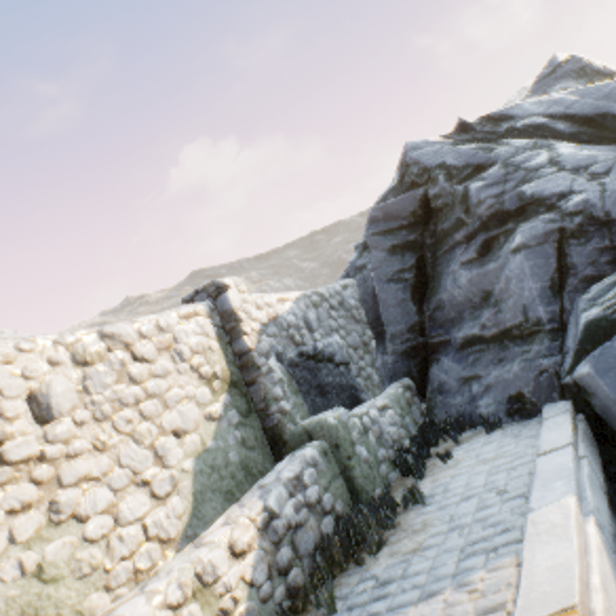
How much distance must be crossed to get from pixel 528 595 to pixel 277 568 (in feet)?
8.44

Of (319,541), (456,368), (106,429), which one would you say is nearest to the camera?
(106,429)

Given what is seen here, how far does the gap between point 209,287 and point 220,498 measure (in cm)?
260

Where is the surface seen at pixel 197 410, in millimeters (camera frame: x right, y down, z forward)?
(-1191, 1030, 7613)

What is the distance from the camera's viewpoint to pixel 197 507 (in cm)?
701

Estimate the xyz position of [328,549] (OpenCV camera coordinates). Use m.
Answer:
(0.19, 2.20, 6.99)

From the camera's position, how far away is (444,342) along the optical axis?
11.5 metres

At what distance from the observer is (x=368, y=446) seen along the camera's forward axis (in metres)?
9.03

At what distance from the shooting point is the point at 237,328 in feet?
28.6

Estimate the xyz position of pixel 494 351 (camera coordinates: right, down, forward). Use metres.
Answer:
(2.73, 0.55, 10.22)

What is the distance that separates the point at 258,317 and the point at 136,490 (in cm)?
337

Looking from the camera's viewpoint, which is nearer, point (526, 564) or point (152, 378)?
point (526, 564)

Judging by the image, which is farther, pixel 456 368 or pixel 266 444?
pixel 456 368

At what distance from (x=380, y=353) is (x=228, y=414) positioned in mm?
5921

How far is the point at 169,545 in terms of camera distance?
6.46m

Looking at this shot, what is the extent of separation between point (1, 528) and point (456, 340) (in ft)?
24.9

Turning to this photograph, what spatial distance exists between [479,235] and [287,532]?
561 cm

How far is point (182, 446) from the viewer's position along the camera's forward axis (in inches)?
282

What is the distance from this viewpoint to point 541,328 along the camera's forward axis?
915cm

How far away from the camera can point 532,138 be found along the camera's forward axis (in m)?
11.1

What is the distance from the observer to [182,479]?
6956 millimetres

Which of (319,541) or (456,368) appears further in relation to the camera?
(456,368)

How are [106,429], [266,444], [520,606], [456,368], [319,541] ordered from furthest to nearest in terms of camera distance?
1. [456,368]
2. [266,444]
3. [319,541]
4. [106,429]
5. [520,606]
